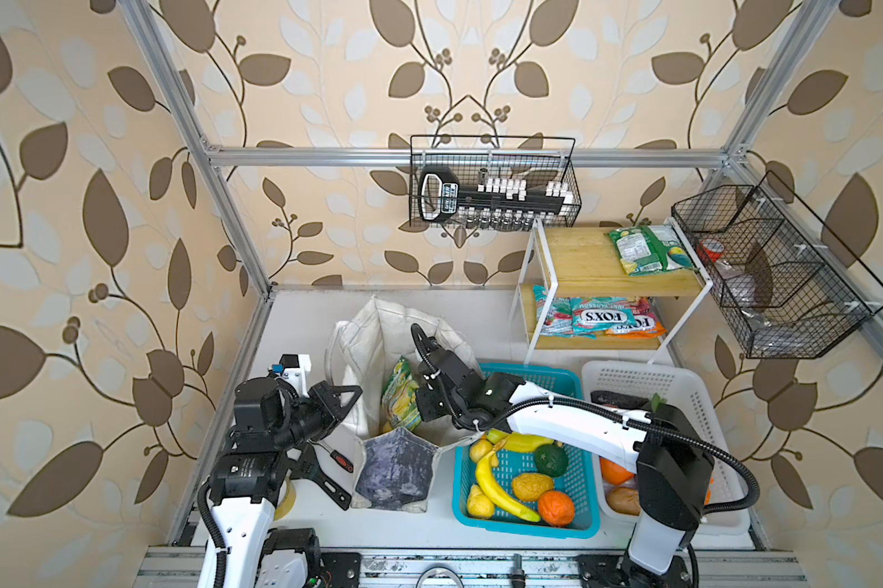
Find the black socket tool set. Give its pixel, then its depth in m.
(498, 204), 0.851 m
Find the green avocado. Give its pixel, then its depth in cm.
(551, 459), 83.1 cm
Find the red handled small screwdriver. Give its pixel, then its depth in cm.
(336, 456), 89.0 cm
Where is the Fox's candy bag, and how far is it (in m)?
(596, 317), 0.882 m
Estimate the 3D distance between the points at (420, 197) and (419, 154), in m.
0.13
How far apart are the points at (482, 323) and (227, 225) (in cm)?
72.3
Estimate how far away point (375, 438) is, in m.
0.65
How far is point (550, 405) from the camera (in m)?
0.55
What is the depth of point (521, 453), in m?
0.90
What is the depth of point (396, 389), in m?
0.89
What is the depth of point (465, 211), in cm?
87.5
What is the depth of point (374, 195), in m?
1.02
